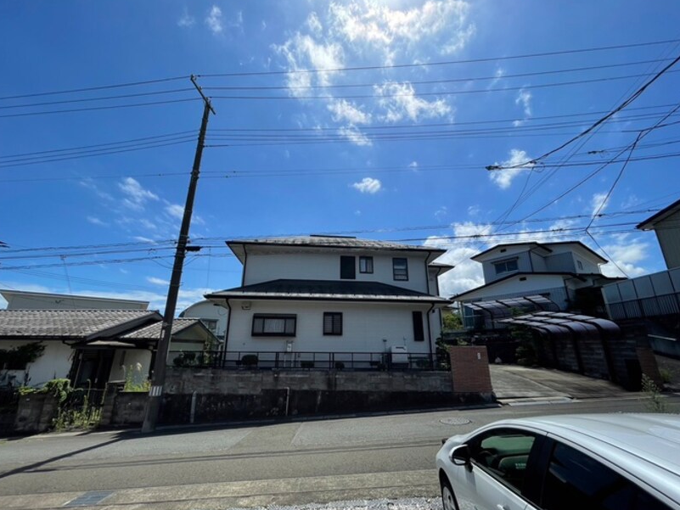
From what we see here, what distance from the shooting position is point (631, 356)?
13444 millimetres

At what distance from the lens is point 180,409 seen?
38.5 ft

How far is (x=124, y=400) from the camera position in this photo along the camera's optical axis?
11.5 meters

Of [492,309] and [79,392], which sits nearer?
[79,392]

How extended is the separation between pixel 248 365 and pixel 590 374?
16.0m

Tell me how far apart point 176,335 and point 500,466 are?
18422mm

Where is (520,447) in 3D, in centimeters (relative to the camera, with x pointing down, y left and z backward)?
(170, -158, -277)

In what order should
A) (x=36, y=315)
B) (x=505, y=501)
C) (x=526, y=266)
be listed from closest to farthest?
(x=505, y=501)
(x=36, y=315)
(x=526, y=266)

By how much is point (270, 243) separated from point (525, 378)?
14158 mm

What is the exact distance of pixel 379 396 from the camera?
1218 centimetres

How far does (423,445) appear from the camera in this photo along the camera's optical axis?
700 centimetres

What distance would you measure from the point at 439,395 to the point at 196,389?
936cm

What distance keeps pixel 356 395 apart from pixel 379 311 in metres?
4.43

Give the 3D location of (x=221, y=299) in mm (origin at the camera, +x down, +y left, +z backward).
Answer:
(2034, 5337, -14120)

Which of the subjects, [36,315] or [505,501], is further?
[36,315]

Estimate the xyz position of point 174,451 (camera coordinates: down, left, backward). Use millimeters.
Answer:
(4843, 4075, -7634)

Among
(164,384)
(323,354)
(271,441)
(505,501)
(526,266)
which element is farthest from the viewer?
(526,266)

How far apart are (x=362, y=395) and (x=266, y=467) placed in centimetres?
663

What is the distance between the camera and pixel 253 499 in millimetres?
4529

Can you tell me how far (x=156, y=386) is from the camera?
10.3 metres

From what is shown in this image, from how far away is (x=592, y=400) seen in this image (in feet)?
38.0

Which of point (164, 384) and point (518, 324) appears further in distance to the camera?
point (518, 324)

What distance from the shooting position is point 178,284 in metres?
11.0
